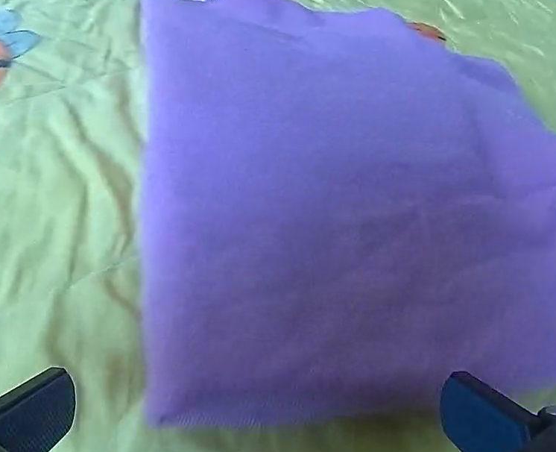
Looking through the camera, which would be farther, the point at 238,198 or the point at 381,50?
the point at 381,50

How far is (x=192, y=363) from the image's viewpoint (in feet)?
0.50

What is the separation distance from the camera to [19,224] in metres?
0.21

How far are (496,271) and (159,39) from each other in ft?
0.62

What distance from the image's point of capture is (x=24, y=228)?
0.21 meters

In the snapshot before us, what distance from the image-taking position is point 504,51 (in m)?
0.44

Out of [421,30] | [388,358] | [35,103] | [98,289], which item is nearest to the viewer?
[388,358]

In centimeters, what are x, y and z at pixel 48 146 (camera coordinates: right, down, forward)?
(-10.9, -3.9, 25.0)

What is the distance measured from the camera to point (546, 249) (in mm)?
226

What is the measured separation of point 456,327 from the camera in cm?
18.6

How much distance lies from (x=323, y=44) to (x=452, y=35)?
7.53 inches

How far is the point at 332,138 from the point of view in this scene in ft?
0.76

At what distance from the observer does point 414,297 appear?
0.19 meters

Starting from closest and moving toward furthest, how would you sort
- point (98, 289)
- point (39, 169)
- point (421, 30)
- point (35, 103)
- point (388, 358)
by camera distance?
point (388, 358) < point (98, 289) < point (39, 169) < point (35, 103) < point (421, 30)

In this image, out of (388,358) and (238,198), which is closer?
(388,358)

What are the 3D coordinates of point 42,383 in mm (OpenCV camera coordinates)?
(-53, 35, 114)

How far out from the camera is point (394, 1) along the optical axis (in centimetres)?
46.6

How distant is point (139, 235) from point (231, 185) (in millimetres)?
46

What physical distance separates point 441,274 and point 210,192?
9.0 cm

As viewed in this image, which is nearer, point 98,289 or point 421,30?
point 98,289

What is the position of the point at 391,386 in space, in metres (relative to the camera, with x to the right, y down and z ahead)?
(0.036, 0.050, 0.166)

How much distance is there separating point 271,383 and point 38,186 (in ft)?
0.47

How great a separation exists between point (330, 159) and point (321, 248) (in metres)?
0.05
